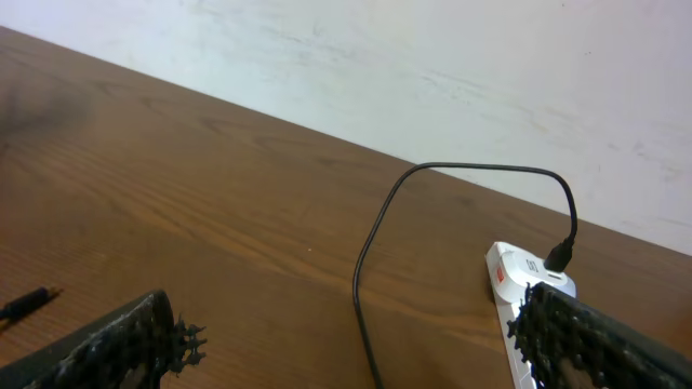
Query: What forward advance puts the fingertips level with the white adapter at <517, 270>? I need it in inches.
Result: That'd be 7.7 inches.
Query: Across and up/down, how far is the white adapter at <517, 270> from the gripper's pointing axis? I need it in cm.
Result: The sideways and vertical offset from the gripper's axis to the white adapter at <517, 270> is 16.2 centimetres to the right and 13.1 centimetres down.
